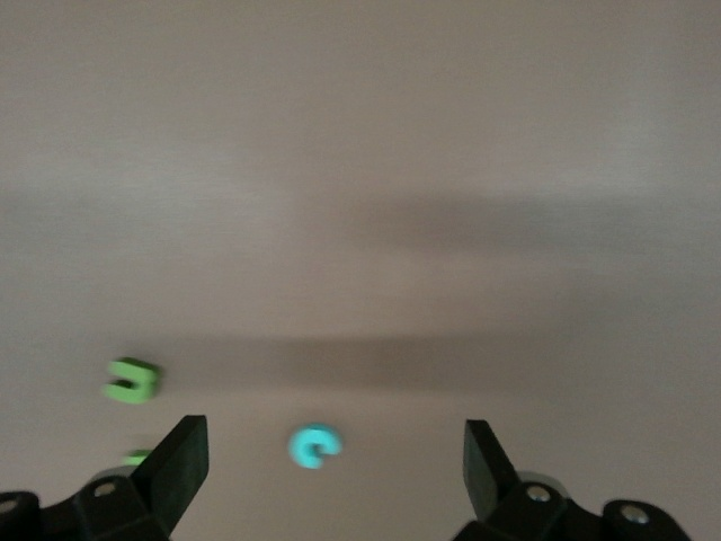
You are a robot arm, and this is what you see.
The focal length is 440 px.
**Question:** For this image, determine the depth of the spot at (138, 345). Reply in plain English.
**Answer:** From the viewpoint of this photo, the spot at (138, 345) is 0.253m away.

**Question:** depth from camera for the spot at (318, 334)
Reply in plain English.
**Answer:** The distance between the camera and the spot at (318, 334) comes out to 0.256m.

**Question:** Say how far the spot at (418, 193) is from the spot at (410, 237). Reply in plain English.
**Answer:** The distance separating the spot at (418, 193) and the spot at (410, 237) is roughly 0.025m.

**Question:** Work out how far the spot at (144, 198) is from the spot at (318, 334). Reply in plain English.
**Answer:** From the spot at (144, 198) to the spot at (318, 334) it is 0.123m.

